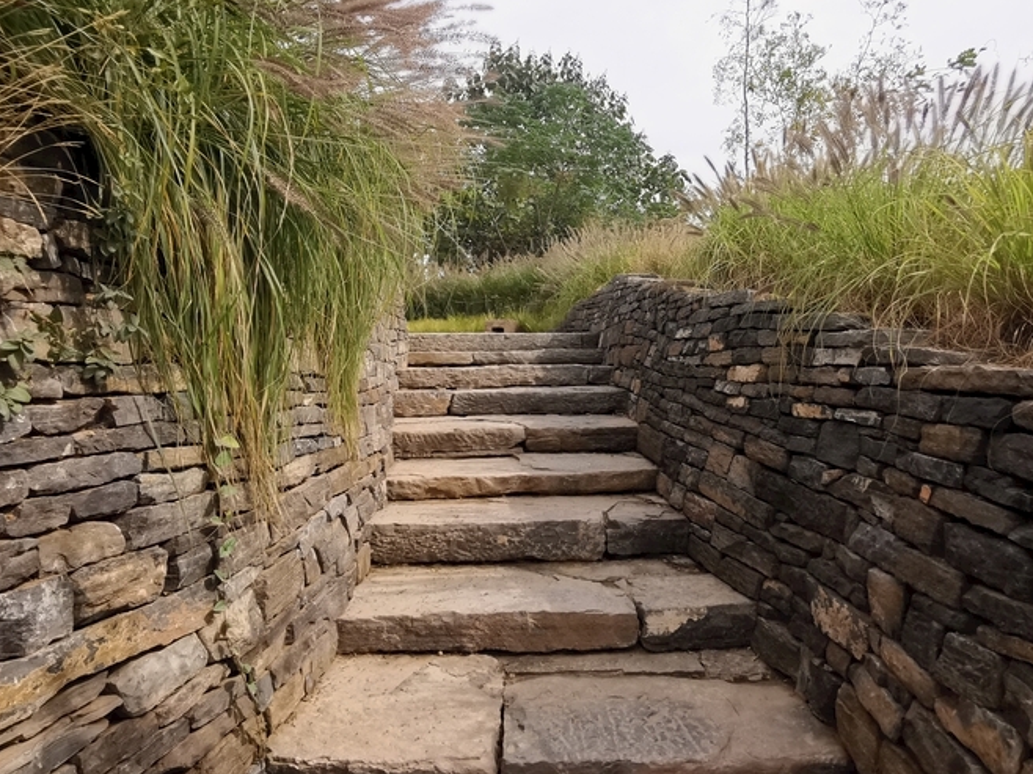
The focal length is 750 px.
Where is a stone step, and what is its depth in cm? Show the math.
Location: (545, 609)
Edges: (339, 619), (754, 606)
Size in the image = √((754 − 339)² + (619 − 606)²) = 415 px
True size ≈ 135.3 cm
Distance from the camera = focal length × true size / size in the image = 750 × 135.3 / 415 = 244.5 cm
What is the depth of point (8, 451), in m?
1.41
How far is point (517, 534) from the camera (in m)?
2.80
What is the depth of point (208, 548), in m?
1.78
